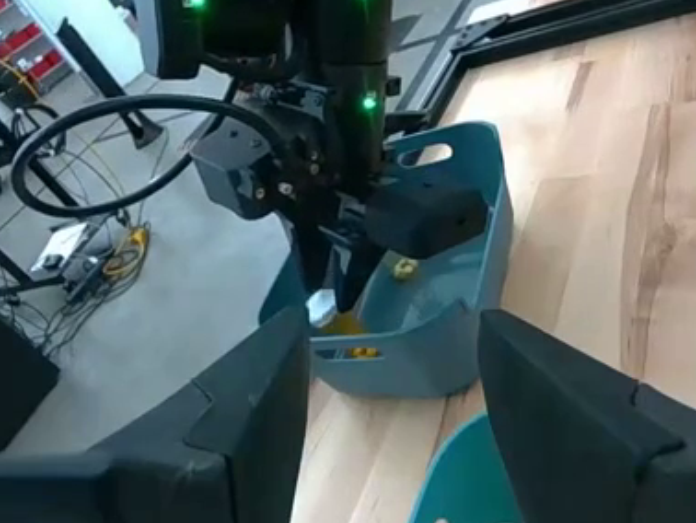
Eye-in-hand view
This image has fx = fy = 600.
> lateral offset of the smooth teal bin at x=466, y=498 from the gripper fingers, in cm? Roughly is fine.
Roughly 4 centimetres to the right for the smooth teal bin at x=466, y=498.
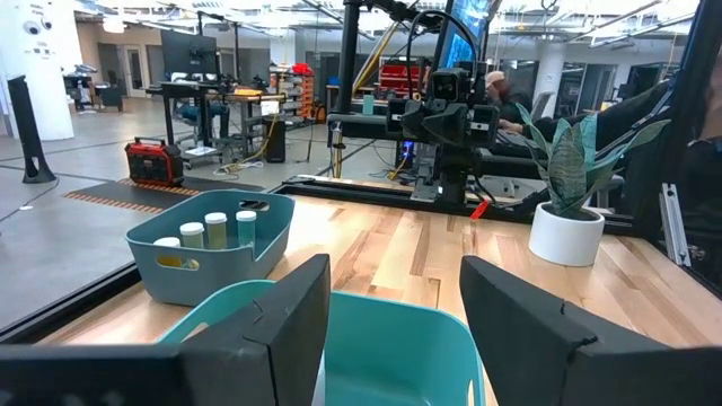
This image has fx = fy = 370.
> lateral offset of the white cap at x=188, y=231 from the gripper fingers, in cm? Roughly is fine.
Roughly 20 centimetres to the left for the white cap at x=188, y=231.
